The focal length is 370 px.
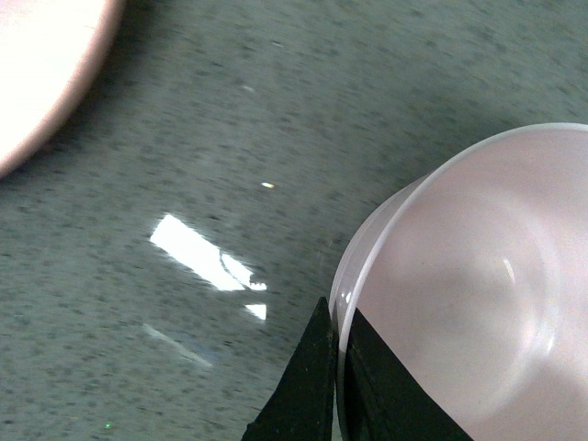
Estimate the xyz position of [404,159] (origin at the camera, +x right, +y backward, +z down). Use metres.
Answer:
(0.044, -0.144, -0.026)

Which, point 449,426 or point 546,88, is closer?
point 449,426

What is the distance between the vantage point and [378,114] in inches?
5.67

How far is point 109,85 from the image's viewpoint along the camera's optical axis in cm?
14.5

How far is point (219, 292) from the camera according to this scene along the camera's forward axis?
5.85 inches

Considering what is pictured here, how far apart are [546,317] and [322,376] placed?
0.118 meters

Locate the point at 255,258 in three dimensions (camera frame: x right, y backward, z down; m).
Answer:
(-0.016, -0.148, 0.014)

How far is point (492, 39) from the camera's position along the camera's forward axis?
143 millimetres

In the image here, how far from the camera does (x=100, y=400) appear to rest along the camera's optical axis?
151 millimetres

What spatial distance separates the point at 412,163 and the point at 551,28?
7.6 cm

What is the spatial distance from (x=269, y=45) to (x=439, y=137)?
76 millimetres

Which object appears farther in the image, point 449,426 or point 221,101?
point 221,101

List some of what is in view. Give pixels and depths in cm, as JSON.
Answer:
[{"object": "bowl", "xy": [478, 304], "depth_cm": 14.4}]

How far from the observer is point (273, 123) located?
0.145m

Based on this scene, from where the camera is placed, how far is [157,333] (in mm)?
150

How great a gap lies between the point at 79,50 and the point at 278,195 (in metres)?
0.081

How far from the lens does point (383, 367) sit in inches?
2.86
